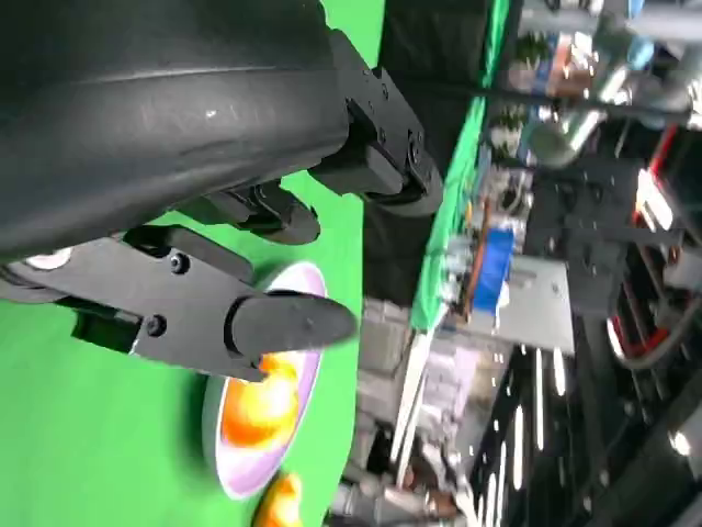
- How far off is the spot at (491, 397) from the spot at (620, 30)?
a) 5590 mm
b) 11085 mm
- a) 5590 mm
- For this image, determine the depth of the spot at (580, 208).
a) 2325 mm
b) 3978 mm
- a) 2325 mm
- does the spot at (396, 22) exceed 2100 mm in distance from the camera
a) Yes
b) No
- b) No
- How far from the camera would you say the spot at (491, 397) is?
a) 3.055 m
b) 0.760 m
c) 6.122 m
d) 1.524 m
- c) 6.122 m
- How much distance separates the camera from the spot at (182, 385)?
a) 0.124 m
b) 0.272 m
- b) 0.272 m
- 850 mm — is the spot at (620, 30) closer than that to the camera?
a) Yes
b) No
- b) No
